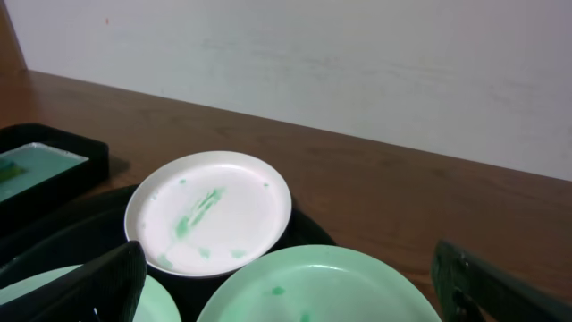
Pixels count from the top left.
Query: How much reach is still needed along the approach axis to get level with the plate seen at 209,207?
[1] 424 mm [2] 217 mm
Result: 2
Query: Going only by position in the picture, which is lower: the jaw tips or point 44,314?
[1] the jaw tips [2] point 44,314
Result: 2
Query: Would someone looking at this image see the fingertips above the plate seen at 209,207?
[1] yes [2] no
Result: 2
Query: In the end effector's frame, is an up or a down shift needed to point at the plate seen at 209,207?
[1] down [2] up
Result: 1
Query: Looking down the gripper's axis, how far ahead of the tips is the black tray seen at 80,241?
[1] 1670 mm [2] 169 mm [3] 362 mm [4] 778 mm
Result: 2
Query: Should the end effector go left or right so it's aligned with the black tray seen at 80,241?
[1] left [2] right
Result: 1
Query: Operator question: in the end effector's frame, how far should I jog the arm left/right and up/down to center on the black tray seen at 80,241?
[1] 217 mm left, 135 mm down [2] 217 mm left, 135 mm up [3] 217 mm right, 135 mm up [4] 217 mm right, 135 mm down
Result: 1
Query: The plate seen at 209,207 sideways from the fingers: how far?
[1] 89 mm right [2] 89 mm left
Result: 2
